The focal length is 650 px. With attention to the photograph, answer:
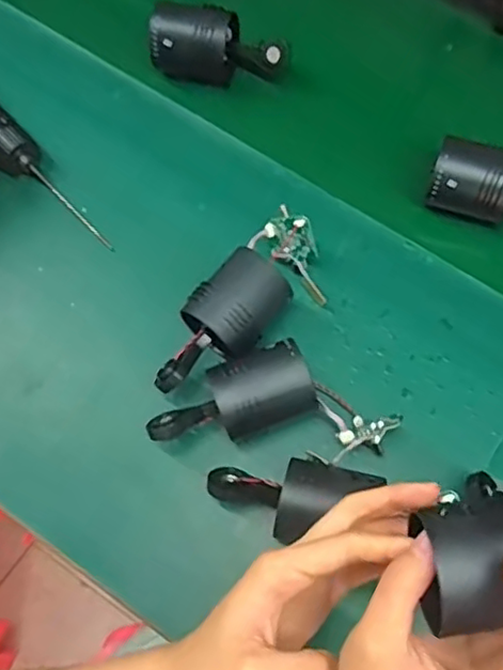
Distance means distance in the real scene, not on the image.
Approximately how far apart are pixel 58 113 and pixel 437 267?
36.3cm

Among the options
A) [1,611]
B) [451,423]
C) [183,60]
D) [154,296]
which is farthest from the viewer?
[1,611]

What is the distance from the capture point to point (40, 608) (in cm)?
118.4

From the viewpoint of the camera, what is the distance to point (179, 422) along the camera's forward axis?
0.44m

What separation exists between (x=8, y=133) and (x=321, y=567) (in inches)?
17.18

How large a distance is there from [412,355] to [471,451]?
0.276 feet

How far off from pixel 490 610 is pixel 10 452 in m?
0.36

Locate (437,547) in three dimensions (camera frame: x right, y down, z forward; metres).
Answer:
(0.076, 0.087, 0.254)

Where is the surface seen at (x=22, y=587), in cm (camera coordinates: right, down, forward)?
(-41.7, 46.6, 119.0)

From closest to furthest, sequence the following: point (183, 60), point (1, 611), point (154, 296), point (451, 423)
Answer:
point (451, 423)
point (154, 296)
point (183, 60)
point (1, 611)

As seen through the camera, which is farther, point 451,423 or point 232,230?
point 232,230

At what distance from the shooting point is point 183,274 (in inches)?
20.77

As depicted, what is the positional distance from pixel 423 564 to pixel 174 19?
48.4 centimetres

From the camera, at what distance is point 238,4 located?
0.70 meters

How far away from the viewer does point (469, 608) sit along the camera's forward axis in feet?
0.83

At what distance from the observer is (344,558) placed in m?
0.29

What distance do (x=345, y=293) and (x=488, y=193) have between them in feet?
0.43

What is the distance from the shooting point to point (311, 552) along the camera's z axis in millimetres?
292

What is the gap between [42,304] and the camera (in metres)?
0.52

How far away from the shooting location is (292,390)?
16.99 inches

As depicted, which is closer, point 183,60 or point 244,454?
point 244,454

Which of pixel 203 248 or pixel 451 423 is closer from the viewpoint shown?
pixel 451 423

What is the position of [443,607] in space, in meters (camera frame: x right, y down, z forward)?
(0.077, 0.110, 0.249)
